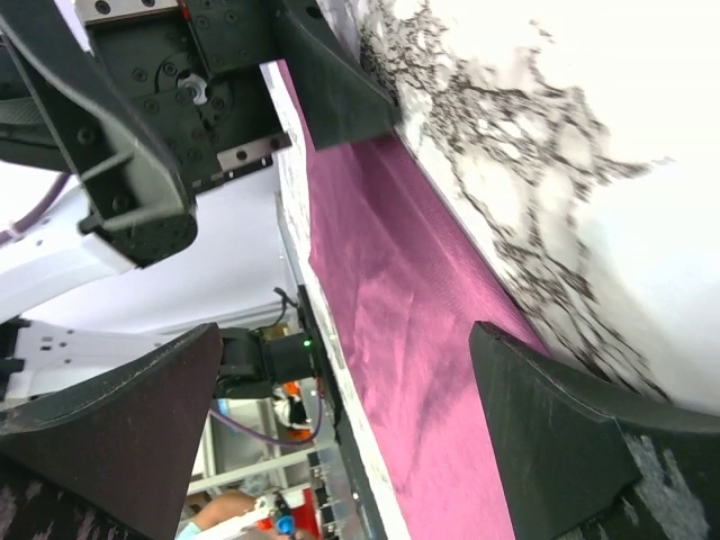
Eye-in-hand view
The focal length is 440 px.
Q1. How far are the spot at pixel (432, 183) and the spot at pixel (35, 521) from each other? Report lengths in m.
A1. Roughly 0.14 meters

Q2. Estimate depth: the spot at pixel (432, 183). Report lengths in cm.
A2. Roughly 17 centimeters

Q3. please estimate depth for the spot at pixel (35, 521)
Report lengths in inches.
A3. Roughly 3 inches

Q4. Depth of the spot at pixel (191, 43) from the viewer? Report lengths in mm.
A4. Roughly 221 millimeters

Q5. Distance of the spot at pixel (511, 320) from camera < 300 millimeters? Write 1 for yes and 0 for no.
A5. 1

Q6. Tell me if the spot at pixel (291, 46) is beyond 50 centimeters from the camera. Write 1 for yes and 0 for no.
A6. 0

